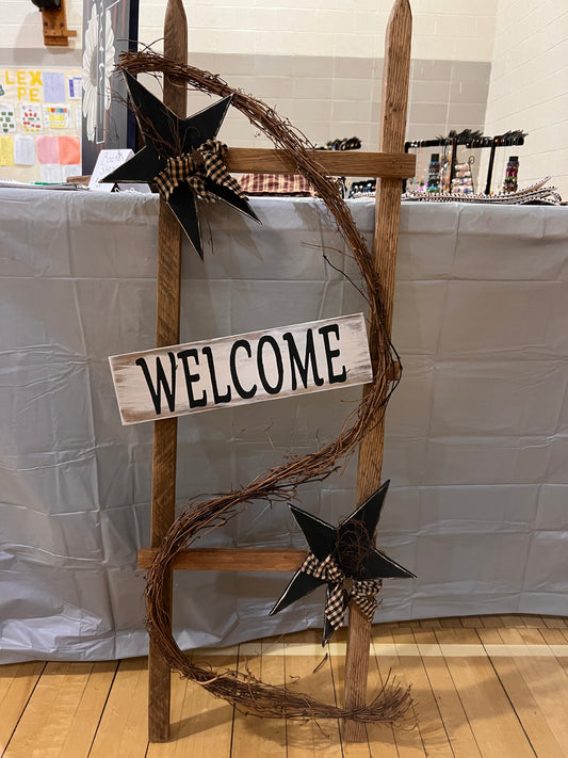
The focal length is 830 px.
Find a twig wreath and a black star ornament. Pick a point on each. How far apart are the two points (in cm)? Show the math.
Twig wreath: pixel (285, 472), depth ≈ 137.8 cm
Black star ornament: pixel (172, 146), depth ≈ 127.7 cm
Difference across the image ≈ 54.0 cm
Depth difference = 137.8 - 127.7 = 10.1 cm
Distance = √(difference across the image² + depth difference²) = √(54.0² + 10.1²) = 54.9 cm
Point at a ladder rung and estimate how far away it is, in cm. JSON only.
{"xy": [230, 559], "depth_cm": 143.3}
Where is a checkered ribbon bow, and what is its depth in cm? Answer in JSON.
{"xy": [198, 172], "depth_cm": 129.2}
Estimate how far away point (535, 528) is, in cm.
171.8
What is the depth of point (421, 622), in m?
1.780
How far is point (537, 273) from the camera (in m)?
1.544
